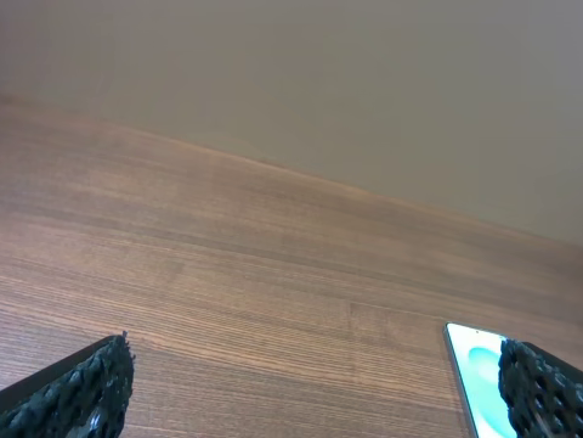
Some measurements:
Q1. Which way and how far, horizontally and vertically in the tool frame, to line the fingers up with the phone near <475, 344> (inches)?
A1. 5.8 in right and 8.0 in down

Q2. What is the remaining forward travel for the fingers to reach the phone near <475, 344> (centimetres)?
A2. 21.6 cm

